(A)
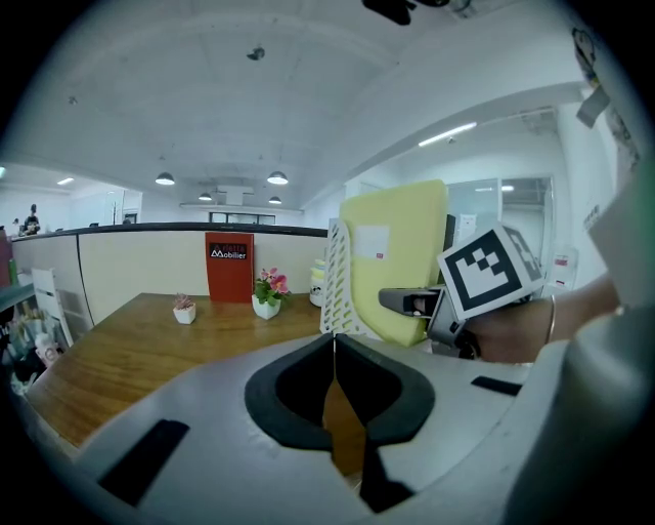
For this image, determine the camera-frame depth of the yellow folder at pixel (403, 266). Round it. 8 inches
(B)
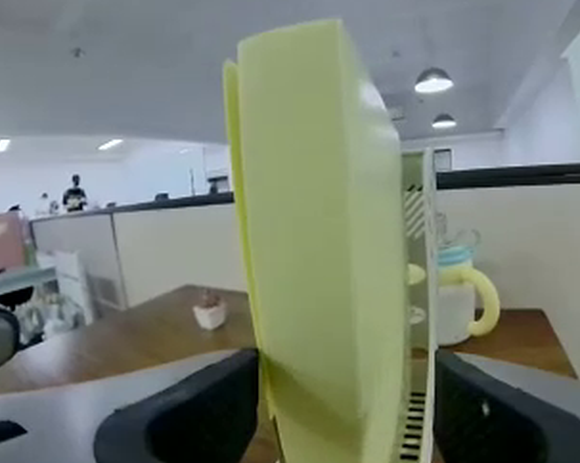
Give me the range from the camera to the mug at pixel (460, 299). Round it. 16 inches
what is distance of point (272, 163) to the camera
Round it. 4 inches
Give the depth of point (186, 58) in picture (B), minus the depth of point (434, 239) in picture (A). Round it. 147 inches
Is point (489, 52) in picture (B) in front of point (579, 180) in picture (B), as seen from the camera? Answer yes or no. no
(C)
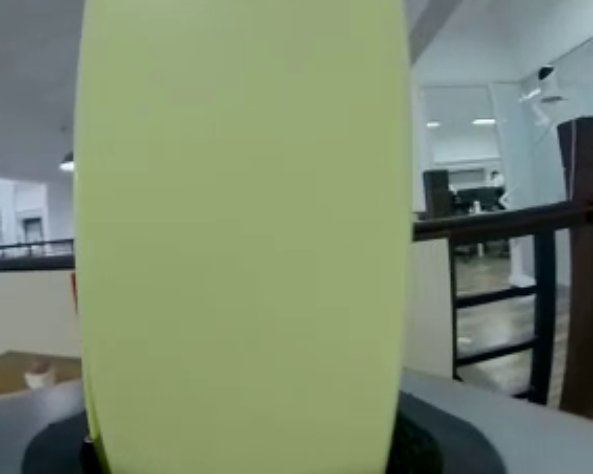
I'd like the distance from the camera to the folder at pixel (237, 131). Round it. 2 inches
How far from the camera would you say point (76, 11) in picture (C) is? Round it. 91 inches
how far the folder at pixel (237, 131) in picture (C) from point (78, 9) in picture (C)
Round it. 153 inches
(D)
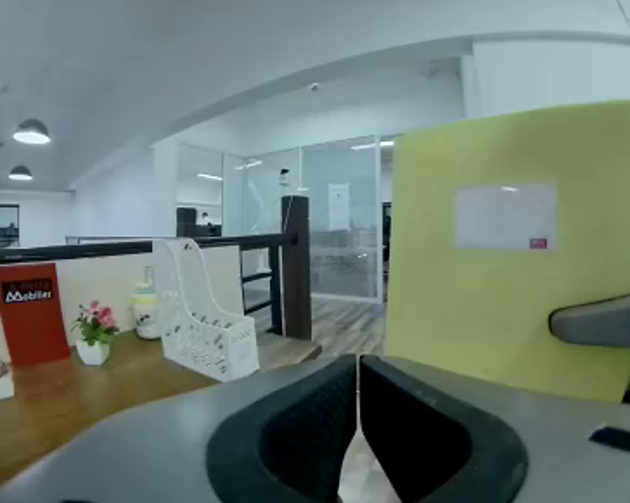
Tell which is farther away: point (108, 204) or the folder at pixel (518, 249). point (108, 204)
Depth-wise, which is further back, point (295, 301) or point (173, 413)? point (295, 301)
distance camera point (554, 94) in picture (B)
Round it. 89 inches
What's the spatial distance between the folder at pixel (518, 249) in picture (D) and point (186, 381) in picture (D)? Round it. 26 inches
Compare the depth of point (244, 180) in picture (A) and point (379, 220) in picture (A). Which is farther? point (244, 180) in picture (A)
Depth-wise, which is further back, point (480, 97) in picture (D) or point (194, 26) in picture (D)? point (194, 26) in picture (D)
